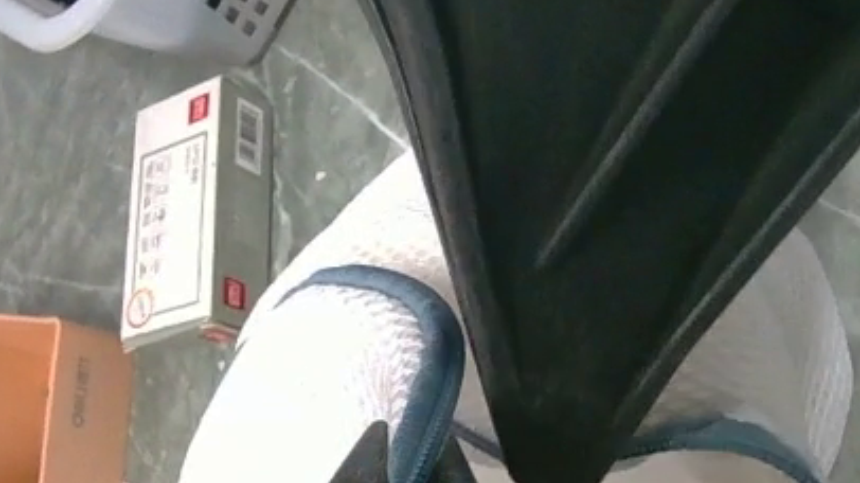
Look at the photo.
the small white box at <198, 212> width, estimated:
0.062 m
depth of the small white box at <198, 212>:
0.381 m
